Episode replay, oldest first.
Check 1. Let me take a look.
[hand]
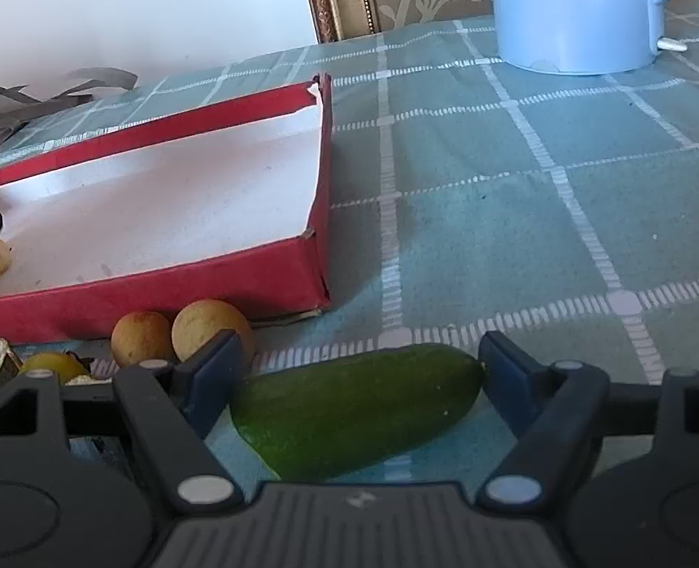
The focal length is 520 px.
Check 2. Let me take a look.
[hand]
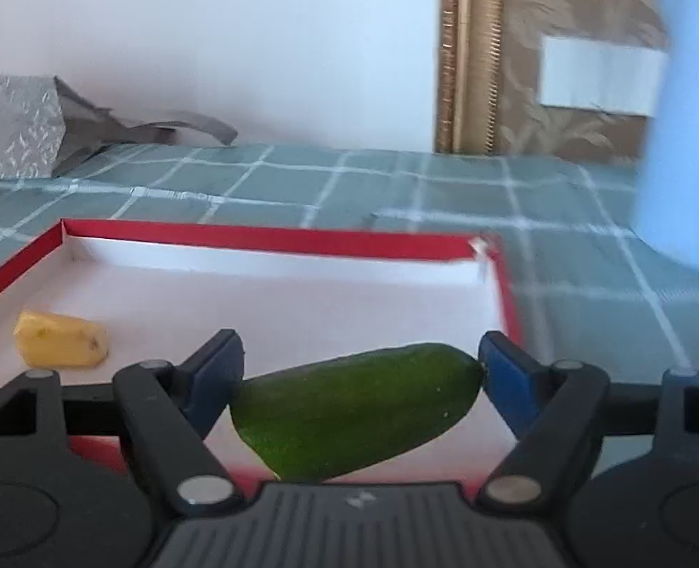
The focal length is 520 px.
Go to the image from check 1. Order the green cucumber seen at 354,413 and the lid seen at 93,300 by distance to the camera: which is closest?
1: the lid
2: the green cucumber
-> 2
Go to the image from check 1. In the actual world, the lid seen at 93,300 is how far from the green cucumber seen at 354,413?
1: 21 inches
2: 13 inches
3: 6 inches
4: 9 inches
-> 3
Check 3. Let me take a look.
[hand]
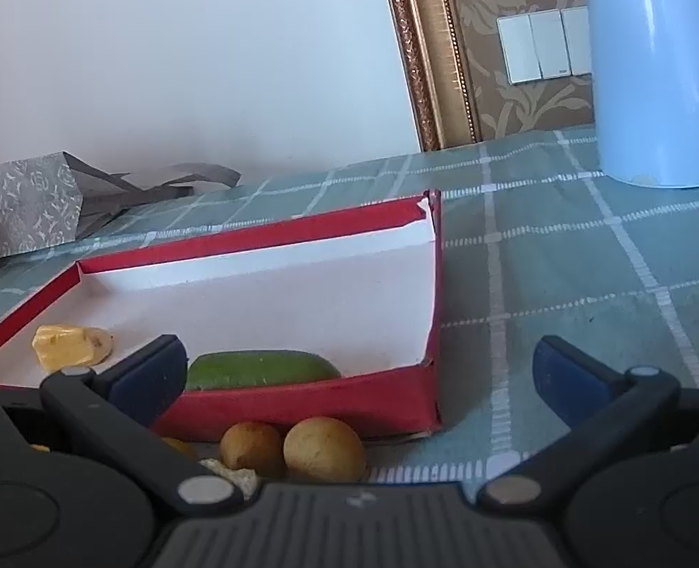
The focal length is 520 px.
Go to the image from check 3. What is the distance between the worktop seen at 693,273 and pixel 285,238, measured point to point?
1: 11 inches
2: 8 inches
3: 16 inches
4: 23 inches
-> 1
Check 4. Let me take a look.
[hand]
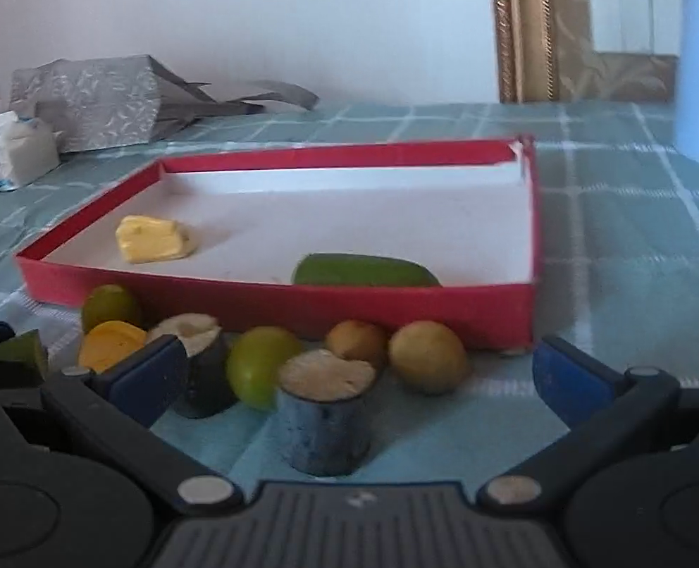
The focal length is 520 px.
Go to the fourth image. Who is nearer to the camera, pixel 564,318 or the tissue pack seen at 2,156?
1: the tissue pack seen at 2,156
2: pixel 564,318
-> 2
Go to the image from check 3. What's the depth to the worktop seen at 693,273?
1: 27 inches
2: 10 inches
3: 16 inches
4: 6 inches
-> 2
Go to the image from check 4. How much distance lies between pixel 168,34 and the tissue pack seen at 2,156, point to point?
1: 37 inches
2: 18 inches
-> 2
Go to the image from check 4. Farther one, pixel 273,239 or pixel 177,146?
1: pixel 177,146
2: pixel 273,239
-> 1
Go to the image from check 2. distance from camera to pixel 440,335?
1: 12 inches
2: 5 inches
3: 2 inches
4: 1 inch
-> 1
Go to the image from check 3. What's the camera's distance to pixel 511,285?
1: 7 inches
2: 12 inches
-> 2
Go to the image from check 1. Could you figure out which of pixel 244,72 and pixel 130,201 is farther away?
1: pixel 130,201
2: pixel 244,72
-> 2
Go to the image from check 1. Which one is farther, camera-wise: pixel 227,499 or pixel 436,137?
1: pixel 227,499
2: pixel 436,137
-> 2
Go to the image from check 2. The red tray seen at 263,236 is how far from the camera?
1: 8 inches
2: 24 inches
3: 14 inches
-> 3
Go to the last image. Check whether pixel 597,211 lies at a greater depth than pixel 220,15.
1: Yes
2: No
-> 2
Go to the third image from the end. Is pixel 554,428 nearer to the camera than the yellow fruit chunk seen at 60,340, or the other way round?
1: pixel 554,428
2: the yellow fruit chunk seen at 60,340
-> 1
